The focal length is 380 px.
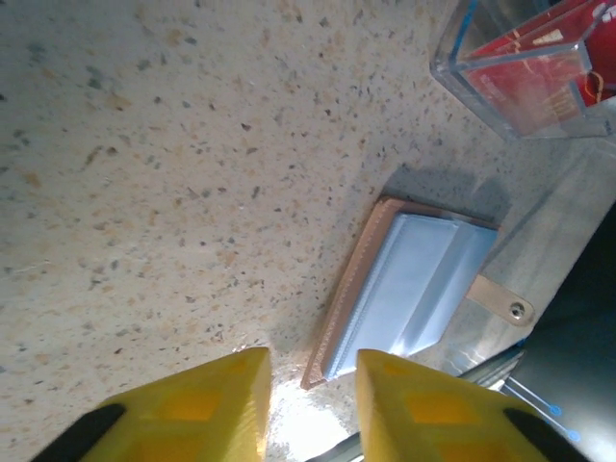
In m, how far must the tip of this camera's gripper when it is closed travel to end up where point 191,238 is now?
0.052

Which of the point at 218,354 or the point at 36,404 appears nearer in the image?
the point at 36,404

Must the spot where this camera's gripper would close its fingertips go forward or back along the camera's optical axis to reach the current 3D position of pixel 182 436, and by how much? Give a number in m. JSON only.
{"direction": "back", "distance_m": 0.037}

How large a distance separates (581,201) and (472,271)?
0.266 meters

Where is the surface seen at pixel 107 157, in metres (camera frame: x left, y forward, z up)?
(0.047, 0.088, 0.017)

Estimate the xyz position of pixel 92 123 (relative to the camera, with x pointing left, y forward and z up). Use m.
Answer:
(0.048, 0.082, 0.024)

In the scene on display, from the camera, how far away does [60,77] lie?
0.075 m

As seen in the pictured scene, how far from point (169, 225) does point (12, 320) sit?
44 millimetres

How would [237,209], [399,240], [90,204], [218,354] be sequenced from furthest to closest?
[399,240] > [218,354] > [237,209] > [90,204]

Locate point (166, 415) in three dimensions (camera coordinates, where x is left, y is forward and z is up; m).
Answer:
(0.026, 0.067, -0.033)

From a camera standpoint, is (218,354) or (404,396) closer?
(404,396)

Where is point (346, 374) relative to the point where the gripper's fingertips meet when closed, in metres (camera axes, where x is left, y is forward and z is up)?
(-0.023, 0.140, -0.056)

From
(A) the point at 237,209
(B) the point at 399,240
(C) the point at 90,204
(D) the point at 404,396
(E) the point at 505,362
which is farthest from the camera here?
(E) the point at 505,362

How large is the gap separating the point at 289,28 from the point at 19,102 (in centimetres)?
6.6

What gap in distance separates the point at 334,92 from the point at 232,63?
38 millimetres

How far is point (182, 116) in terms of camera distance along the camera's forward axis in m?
0.094

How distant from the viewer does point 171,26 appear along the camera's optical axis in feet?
0.273

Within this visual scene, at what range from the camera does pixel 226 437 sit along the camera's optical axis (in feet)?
0.180

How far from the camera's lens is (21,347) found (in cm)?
9.5

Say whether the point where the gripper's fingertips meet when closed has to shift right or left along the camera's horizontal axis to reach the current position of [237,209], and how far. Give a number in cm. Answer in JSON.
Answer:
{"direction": "left", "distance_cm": 2.4}

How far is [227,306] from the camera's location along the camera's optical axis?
137mm

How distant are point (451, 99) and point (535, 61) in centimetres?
4.0

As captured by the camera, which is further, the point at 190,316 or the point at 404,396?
the point at 190,316

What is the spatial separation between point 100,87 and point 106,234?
3.6 cm

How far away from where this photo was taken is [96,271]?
0.324ft

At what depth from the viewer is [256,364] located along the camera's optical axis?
0.259 ft

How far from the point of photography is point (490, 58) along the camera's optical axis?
135 millimetres
